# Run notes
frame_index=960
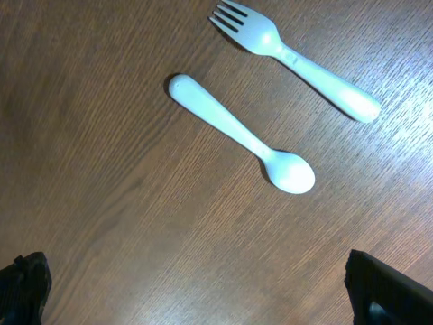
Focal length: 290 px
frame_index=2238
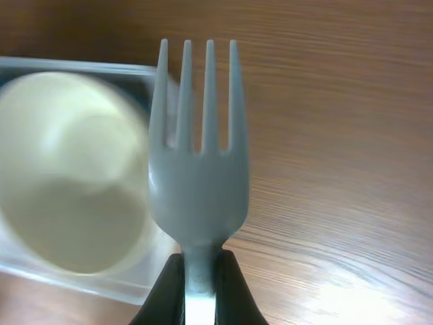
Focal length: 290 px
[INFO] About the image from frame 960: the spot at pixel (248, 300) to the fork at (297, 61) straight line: 10 inches
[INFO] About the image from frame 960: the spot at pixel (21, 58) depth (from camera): 9 inches
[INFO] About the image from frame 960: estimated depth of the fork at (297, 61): 9 inches
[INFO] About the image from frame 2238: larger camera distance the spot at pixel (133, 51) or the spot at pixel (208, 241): the spot at pixel (133, 51)
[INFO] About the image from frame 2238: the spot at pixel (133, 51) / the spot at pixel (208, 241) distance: 10 inches
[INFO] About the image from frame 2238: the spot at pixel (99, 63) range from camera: 11 inches
